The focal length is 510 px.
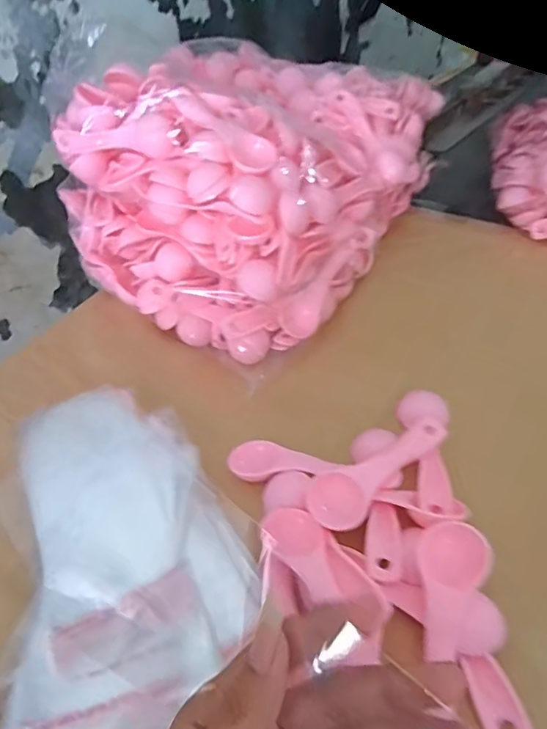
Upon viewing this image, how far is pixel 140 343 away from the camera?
1.511 feet

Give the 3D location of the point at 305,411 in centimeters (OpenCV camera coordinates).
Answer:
(2.5, 3.7, 40.1)

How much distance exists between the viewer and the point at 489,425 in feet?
1.251

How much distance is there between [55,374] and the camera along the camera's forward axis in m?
0.440

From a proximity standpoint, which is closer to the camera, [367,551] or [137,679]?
[137,679]

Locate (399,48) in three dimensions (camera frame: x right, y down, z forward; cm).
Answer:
(41.3, -103.0, 166.1)

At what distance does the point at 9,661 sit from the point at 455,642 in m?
0.227

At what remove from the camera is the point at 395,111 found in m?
0.527

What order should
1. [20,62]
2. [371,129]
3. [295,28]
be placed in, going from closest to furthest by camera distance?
[371,129] < [20,62] < [295,28]

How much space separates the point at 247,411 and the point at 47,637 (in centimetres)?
19.8

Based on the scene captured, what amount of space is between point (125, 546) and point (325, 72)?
0.524m

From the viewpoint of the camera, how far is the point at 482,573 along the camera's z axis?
0.849 ft

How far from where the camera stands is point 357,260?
483 mm

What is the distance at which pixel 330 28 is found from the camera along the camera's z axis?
4.680 ft

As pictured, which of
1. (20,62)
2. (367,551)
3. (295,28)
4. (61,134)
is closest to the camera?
(367,551)

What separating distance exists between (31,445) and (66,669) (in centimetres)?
15.7

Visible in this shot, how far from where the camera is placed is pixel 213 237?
41.3 centimetres

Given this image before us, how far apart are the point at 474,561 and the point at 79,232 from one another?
0.460 metres

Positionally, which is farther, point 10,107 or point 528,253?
point 10,107

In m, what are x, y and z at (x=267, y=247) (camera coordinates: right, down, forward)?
(-0.005, -0.092, 0.399)

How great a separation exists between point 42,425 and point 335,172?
12.38 inches

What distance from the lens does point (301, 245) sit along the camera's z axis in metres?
0.417

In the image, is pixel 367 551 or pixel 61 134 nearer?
pixel 367 551
